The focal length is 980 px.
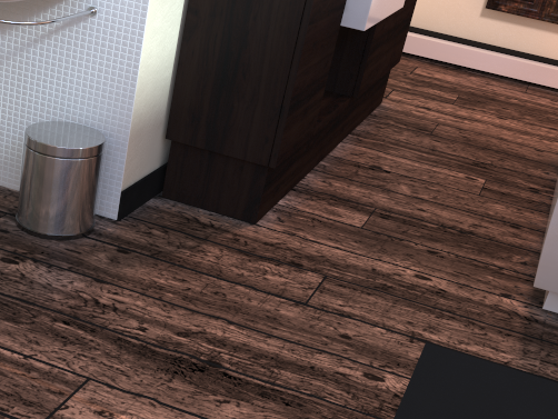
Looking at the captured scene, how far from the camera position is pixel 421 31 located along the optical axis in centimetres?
580

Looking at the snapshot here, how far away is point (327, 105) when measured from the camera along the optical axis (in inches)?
146

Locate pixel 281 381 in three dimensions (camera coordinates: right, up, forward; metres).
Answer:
(0.01, -0.39, 2.25)

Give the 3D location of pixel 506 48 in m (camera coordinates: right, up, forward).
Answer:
(1.32, 0.93, 5.77)

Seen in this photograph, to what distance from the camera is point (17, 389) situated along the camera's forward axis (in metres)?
2.03

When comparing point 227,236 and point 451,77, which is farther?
point 451,77

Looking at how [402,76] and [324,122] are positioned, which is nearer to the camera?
[324,122]

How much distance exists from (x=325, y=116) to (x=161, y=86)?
2.75 ft

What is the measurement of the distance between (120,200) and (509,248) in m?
1.29

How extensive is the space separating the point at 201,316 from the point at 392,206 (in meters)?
1.16

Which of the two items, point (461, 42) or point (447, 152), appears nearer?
point (447, 152)

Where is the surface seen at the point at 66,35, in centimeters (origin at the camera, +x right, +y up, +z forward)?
(-59, 48, 273)

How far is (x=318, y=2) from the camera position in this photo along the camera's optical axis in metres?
2.79

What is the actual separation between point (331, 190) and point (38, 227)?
1.15m

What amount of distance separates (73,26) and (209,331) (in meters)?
0.95

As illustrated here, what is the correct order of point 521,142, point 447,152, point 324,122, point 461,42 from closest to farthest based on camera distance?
point 324,122 → point 447,152 → point 521,142 → point 461,42

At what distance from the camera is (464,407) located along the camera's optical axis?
2.59 feet

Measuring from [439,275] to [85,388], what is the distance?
126 centimetres

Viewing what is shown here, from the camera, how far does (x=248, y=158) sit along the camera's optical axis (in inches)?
117

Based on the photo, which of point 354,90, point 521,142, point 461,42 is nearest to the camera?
point 354,90

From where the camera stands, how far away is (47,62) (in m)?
2.78

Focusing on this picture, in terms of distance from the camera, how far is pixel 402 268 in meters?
2.95

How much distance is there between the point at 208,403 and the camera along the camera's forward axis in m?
2.11
